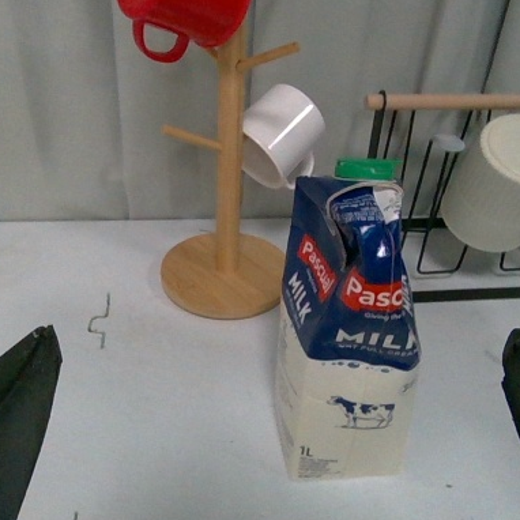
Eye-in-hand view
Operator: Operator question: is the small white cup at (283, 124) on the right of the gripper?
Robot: yes
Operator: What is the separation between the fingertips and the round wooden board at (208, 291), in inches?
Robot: My estimate: 15.3 in.
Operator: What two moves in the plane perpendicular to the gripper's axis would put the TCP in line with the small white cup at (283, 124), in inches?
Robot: It's 1.7 in to the right and 3.6 in down.
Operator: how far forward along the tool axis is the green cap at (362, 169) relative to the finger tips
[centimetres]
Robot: 17.9 cm in the pointing direction.
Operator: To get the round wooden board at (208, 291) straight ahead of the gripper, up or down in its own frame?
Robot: It's down in the gripper's frame.
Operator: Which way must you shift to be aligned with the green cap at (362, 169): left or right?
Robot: Looks like right.
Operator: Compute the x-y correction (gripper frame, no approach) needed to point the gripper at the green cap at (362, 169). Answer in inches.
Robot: Aligning the claw with the green cap at (362, 169) in the end effector's frame takes 2.5 in to the right and 2.0 in down.
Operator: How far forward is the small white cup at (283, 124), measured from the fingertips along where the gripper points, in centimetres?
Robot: Approximately 35.6 cm.
